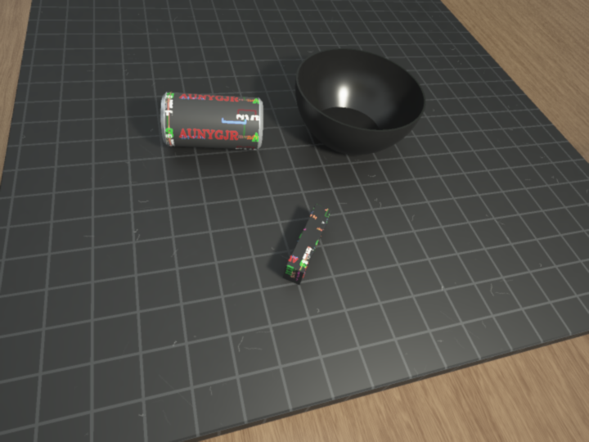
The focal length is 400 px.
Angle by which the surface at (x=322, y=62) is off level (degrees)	81°
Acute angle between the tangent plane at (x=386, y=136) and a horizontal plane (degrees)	85°
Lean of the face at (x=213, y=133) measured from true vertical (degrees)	14°
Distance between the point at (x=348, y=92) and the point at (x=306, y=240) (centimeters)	30 centimeters
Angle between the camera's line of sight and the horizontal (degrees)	53°
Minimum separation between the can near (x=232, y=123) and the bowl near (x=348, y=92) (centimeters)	5 centimeters
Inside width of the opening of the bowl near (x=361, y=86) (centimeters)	17 centimeters
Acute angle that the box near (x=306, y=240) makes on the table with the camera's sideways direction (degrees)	68°
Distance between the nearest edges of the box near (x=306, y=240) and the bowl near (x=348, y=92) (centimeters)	10 centimeters
